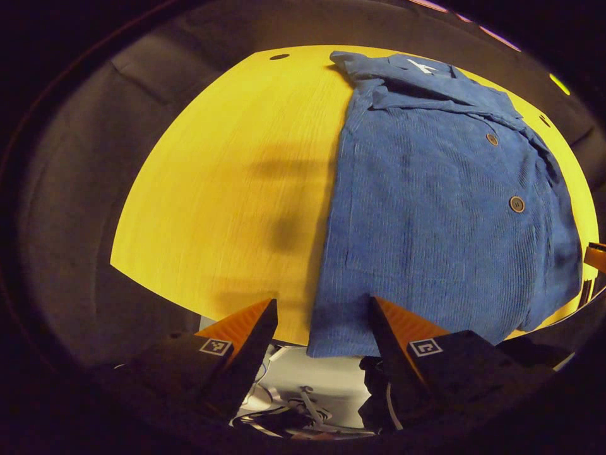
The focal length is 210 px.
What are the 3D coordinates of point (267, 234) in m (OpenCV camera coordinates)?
(-0.036, 0.007, 0.202)

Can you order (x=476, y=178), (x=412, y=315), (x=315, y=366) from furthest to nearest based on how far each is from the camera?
1. (x=315, y=366)
2. (x=476, y=178)
3. (x=412, y=315)

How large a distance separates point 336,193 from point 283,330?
159mm

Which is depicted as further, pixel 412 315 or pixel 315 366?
pixel 315 366

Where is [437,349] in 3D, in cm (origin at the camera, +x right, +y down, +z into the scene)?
(6.0, 6.4, 6.1)

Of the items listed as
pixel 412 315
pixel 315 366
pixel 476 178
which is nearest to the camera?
pixel 412 315

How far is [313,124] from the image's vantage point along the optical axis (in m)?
0.234

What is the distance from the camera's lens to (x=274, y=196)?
0.213 metres

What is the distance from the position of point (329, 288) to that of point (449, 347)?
0.112 meters

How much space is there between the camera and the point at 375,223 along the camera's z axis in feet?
0.569

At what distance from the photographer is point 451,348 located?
5.8 cm

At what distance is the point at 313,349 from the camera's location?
5.68 inches

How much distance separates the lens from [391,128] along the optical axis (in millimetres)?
201

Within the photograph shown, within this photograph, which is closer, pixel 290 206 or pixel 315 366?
pixel 290 206

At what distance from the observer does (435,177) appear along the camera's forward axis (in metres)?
0.173

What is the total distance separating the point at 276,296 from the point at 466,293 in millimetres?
185

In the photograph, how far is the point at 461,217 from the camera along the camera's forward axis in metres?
0.156

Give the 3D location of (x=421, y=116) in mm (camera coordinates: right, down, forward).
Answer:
(155, -173, 198)

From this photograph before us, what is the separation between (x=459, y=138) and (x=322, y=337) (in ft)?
1.015

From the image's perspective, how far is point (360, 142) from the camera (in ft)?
0.662

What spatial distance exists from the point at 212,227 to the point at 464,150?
1.068 ft

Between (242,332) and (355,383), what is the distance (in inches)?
41.89
